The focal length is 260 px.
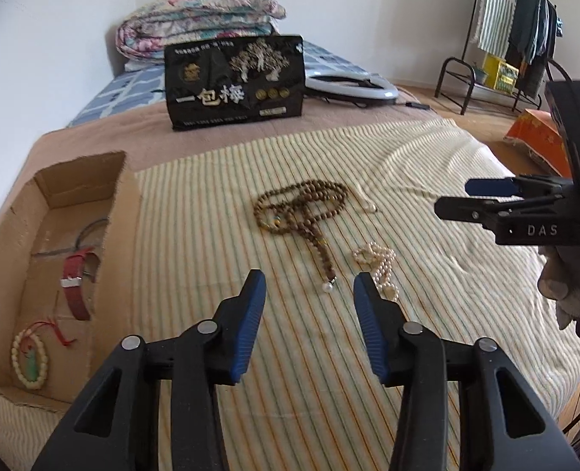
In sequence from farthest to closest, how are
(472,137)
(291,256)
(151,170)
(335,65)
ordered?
(335,65), (472,137), (151,170), (291,256)

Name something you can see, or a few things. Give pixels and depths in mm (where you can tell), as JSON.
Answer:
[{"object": "open cardboard box", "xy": [126, 216], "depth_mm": 215}, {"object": "brown bead necklace", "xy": [301, 209]}, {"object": "striped blanket", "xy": [432, 199]}, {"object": "pearl bracelet", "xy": [376, 260]}, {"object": "thin dark ring", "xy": [91, 227]}, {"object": "red strap", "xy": [74, 288]}]

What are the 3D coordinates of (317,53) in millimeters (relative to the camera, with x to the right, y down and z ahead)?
(113, -826, 975)

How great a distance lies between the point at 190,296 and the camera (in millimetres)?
203

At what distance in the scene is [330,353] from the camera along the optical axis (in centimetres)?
17.9

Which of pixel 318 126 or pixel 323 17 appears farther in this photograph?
pixel 323 17

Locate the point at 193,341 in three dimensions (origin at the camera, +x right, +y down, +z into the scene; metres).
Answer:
(-0.030, 0.033, 0.072)

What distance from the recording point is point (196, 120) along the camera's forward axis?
1.252 ft

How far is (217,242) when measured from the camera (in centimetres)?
24.0

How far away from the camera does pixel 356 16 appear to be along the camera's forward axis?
123.1 cm

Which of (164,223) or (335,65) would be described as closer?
(164,223)

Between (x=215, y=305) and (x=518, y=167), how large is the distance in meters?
1.648

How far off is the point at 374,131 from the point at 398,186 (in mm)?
153

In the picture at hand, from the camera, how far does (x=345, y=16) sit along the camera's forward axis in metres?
1.219

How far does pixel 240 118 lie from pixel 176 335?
35.1 cm

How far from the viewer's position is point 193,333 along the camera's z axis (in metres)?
0.075

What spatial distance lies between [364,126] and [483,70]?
6.666 feet

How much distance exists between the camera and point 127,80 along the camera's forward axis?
2.376 ft
